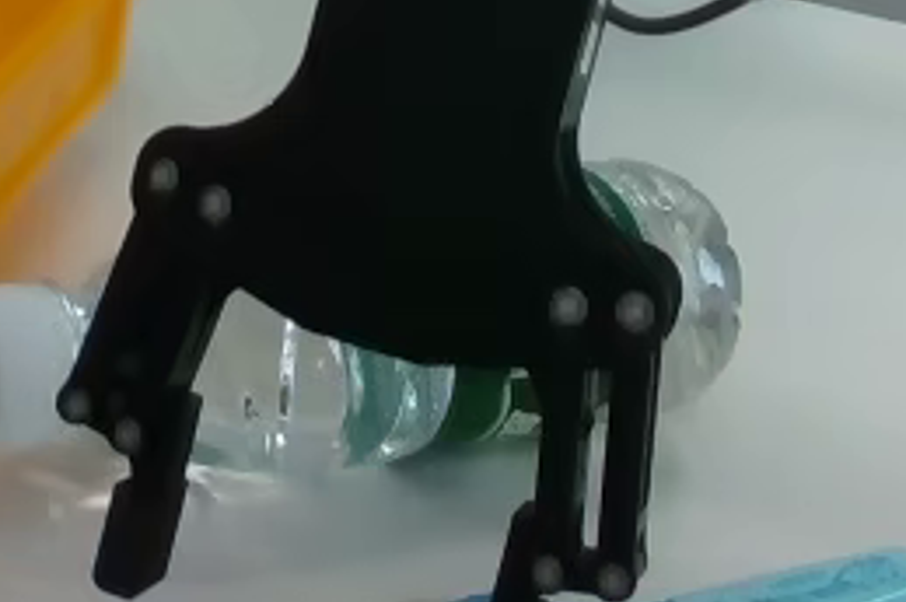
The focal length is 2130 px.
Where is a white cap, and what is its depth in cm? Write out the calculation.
Position in the image: (12, 337)
Endpoints: (10, 285), (10, 449)
Apparent size = 449 − 285 = 164 px
Actual size ≈ 3.2 cm
Depth = focal length × actual size / apparent size = 2130 × 3.2 / 164 = 41.6 cm
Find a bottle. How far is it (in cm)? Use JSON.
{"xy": [299, 400], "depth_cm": 42.8}
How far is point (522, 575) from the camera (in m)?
0.333
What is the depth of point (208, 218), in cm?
32.1
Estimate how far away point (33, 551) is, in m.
0.418
